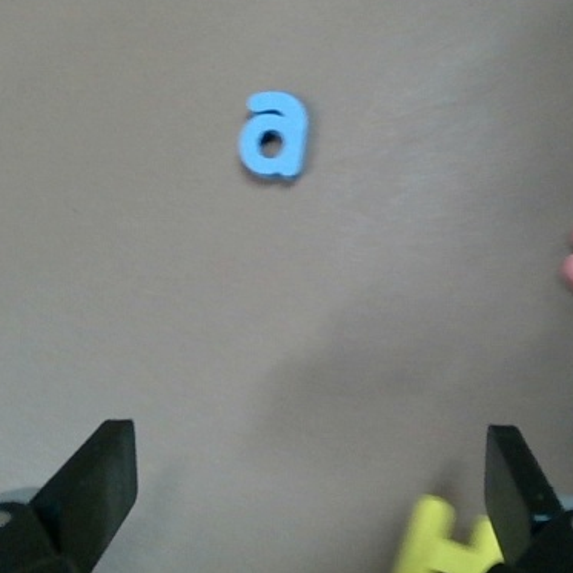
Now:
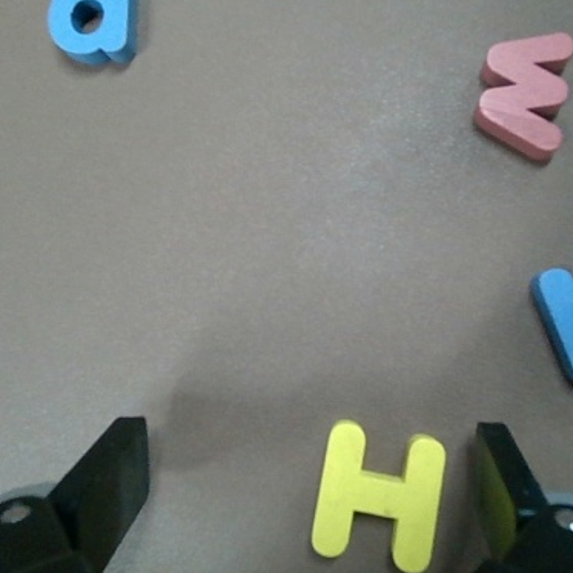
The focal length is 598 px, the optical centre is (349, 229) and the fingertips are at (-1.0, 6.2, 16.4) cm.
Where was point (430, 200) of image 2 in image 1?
[516, 330]
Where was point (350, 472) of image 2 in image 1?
[429, 536]
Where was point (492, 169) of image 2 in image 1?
[568, 314]
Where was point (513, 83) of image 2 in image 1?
out of view
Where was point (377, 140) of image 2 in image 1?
[478, 275]
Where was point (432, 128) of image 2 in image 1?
[524, 273]
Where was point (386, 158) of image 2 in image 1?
[484, 291]
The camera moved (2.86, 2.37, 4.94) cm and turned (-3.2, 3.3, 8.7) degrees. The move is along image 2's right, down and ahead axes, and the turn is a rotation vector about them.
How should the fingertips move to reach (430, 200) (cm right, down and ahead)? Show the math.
Same point in image 1: (516, 330)
Lens distortion: small
Without the rotation = (516, 330) rotated by (3.2, -3.3, -8.7) degrees = (489, 272)
Disparity in y = 272 − 200 = 72 px
Pixels from centre = 272 − 229 = 43 px
Depth = (focal length × move down − pixels from centre × move ahead) / disparity = (598 × 2.37 − 43 × 4.94) / 72 = (1417.26 − 212.42) / 72 = 1204.84 / 72 = 16.7 cm
Right of the camera = (x − centre x) × depth / focal length = (430 − 349) × 16.7 / 598 = 2.3 cm
Down from the camera = (y − centre y) × depth / focal length = (200 − 229) × 16.7 / 598 = -0.8 cm
Offset = (right, down, depth) − fingertips = (2.3, -0.8, 16.7) − (-1.0, 6.2, 16.4) = (3.3, -7.0, 0.3) cm
Would closing now pinch that exact spot? no
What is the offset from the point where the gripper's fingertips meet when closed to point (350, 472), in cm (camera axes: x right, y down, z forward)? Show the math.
Same point in image 1: (429, 536)
Lens distortion: small
Without the rotation = (429, 536) rotated by (3.2, -3.3, -8.7) degrees = (434, 480)
Disparity in x = 434 − 350 = 84 px
Pixels from centre = 434 − 349 = 85 px
Depth = (focal length × move right − pixels from centre × move ahead) / disparity = (598 × 2.86 − 85 × 4.94) / 84 = (1710.28 − 419.9) / 84 = 1290.38 / 84 = 15.4 cm
Right of the camera = (x − centre x) × depth / focal length = (350 − 349) × 15.4 / 598 = 0.0 cm
Down from the camera = (y − centre y) × depth / focal length = (472 − 229) × 15.4 / 598 = 6.3 cm
Offset = (right, down, depth) − fingertips = (0.0, 6.3, 15.4) − (-1.0, 6.2, 16.4) = (1.0, 0.1, -1.0) cm
Would closing now pinch that exact spot? yes
